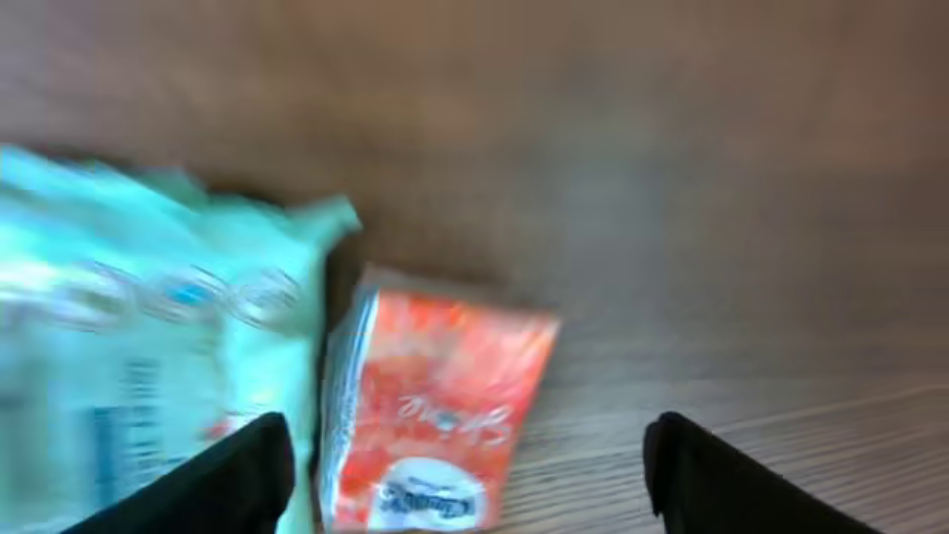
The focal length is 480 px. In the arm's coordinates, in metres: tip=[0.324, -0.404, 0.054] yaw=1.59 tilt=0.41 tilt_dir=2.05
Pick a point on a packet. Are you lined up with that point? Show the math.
Packet: pixel (436, 362)
Going straight down, the gripper lands at: (427, 367)
Error right in the picture ≈ 0.002 m
Error up in the picture ≈ 0.001 m
Picture right, in the arm's axes = (cos(yaw), sin(yaw)) = (cos(1.59), sin(1.59)) = (-0.019, 1.000)
Picture up, in the arm's axes = (-sin(yaw), cos(yaw)) = (-1.000, -0.019)
Move = error right * picture right + error up * picture up = 0.002 * (-0.019, 1.000) + 0.001 * (-1.000, -0.019) = (-0.001, 0.002) m
Goal = tip + move = (0.324, -0.404) + (-0.001, 0.002) = (0.323, -0.402) m
Length of the move = sqrt((-0.001)^2 + 0.002^2) = 0.002 m
Lined up (within 0.02 m)? 0.002 < 0.02, so yes
